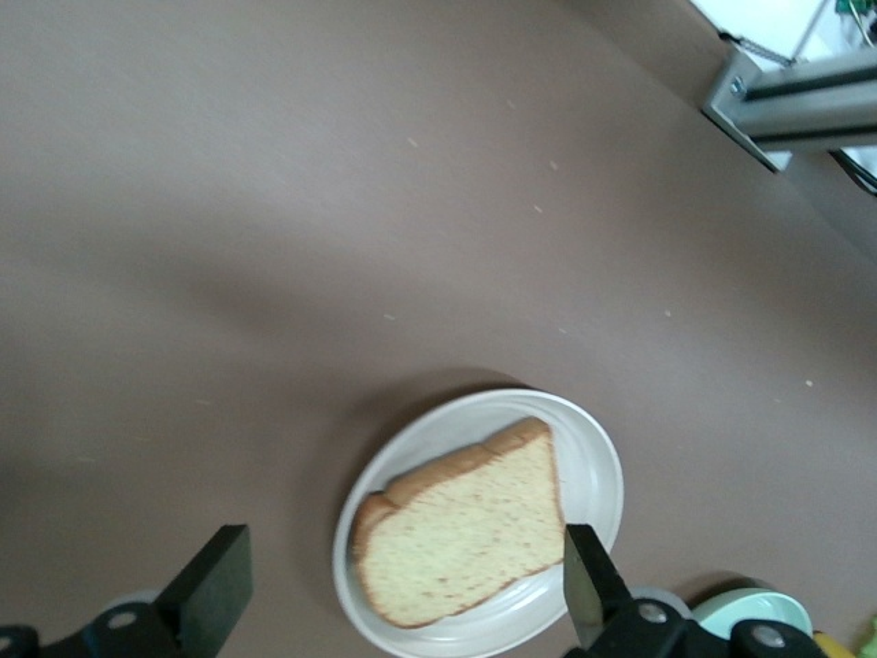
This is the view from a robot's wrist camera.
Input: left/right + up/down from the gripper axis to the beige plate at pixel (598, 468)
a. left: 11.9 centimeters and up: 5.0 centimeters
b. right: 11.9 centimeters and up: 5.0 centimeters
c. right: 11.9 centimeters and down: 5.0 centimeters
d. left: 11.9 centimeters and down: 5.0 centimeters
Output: c
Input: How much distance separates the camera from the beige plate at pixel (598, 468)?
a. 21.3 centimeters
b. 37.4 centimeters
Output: b
